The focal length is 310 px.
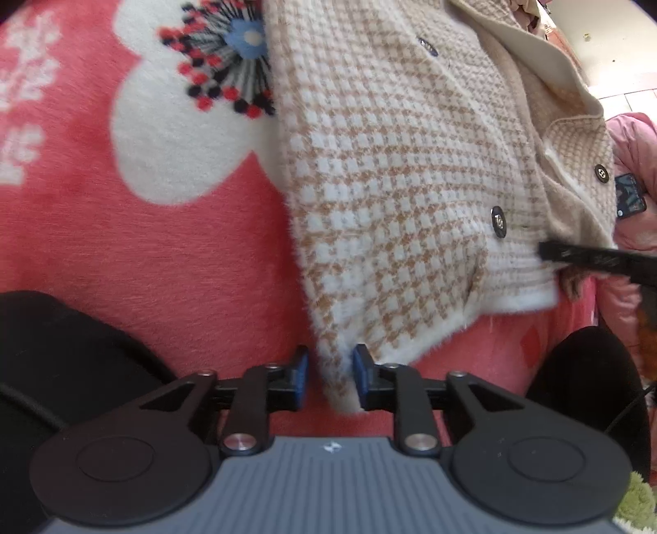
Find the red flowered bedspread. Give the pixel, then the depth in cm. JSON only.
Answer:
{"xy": [164, 255], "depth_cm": 14.2}

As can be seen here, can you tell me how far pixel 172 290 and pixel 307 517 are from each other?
0.134 meters

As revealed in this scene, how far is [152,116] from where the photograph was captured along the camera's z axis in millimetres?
136

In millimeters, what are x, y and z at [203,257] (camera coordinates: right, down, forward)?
(-69, -11, 152)

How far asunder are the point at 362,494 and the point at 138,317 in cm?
13.9

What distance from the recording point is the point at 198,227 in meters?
0.152

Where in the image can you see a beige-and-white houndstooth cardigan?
(410, 185)

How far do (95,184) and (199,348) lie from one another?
10.9 centimetres

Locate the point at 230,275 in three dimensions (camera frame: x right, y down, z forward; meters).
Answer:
(-0.055, -0.001, 0.158)

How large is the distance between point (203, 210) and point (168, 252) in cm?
3.0

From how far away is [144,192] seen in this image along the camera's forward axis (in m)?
0.137

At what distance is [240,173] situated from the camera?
0.532 ft

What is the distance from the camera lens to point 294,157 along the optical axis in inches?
5.39

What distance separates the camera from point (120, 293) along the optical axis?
13.0 centimetres

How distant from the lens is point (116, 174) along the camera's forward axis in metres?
0.129

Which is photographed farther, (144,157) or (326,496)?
(144,157)

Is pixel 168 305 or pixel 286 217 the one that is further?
pixel 286 217

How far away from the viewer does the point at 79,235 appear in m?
0.119

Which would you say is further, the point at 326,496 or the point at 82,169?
the point at 82,169
